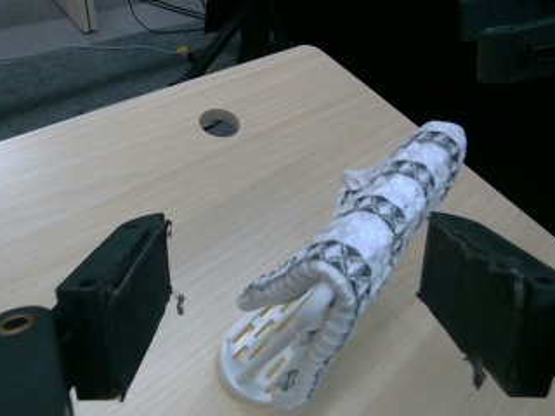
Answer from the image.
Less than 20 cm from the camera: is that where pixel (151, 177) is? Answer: No
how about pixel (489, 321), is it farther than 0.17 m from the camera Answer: No
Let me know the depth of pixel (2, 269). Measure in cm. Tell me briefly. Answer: The depth of pixel (2, 269) is 29.9 cm.
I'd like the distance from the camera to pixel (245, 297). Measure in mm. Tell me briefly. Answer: Pixel (245, 297) appears at a camera distance of 226 mm.
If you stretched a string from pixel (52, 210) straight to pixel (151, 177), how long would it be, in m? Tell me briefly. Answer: The distance separating pixel (52, 210) and pixel (151, 177) is roughly 0.096 m.
